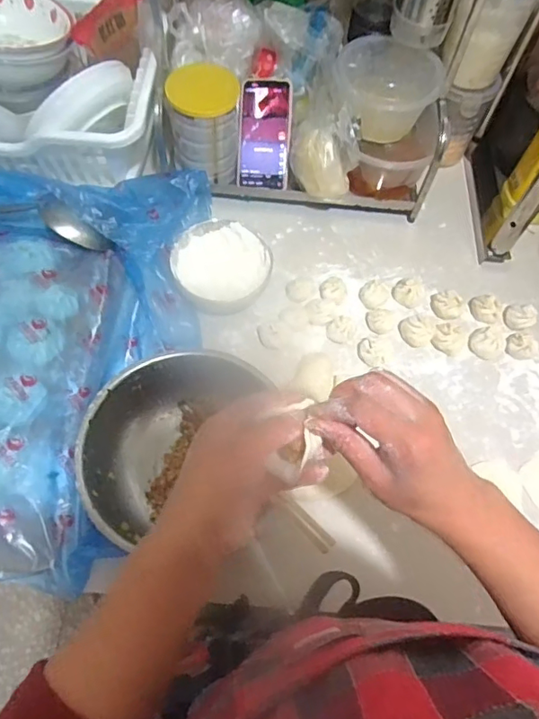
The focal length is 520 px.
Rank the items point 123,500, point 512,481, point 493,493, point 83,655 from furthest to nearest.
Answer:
point 512,481 → point 123,500 → point 493,493 → point 83,655

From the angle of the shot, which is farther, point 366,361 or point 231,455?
point 366,361

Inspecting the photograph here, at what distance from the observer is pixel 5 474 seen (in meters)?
0.578

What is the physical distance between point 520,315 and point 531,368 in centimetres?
7.9

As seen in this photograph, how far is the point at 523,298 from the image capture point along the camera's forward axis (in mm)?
812

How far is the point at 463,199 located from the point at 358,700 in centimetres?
84.0

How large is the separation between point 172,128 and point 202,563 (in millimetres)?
652

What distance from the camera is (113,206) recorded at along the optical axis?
71.9cm

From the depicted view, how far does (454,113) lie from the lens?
2.663 feet

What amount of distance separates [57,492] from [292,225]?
0.520m

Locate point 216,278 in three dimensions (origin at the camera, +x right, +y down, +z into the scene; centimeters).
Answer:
(-7.4, -11.2, 71.8)

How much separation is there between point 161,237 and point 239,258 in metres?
0.116

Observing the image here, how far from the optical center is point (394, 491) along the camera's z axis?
13.33 inches

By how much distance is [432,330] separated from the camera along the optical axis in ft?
2.394

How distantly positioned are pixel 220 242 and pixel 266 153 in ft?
0.615

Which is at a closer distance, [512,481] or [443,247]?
[512,481]

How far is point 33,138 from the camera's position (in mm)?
714

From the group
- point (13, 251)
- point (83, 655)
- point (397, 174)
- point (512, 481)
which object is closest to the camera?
point (83, 655)

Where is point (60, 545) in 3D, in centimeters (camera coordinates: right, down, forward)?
(-23.3, 20.7, 57.8)

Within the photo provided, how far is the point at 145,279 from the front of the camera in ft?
2.389

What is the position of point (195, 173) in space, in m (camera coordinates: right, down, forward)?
(-0.108, -0.272, 0.758)

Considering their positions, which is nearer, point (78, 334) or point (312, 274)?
point (78, 334)

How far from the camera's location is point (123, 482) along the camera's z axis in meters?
0.600
